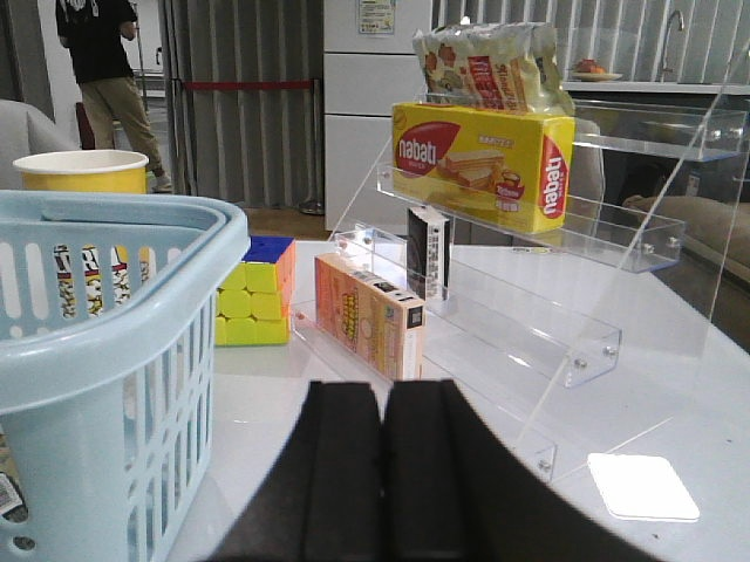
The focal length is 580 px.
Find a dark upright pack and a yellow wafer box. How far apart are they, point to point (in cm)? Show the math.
Dark upright pack: at (430, 251), depth: about 49.2 cm
Yellow wafer box: at (481, 158), depth: about 49.1 cm
Difference across the image: about 8.9 cm
Depth difference = 49.2 - 49.1 = 0.1 cm
Straight-line distance = sqrt(difference across the image^2 + depth difference^2) = sqrt(8.9^2 + 0.1^2) = 8.9 cm
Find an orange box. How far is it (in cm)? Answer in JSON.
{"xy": [366, 314], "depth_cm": 51.9}
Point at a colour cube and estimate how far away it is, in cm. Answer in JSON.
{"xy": [259, 299], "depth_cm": 56.3}
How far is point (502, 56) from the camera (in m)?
0.49
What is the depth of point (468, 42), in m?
0.51
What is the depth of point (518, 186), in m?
0.46
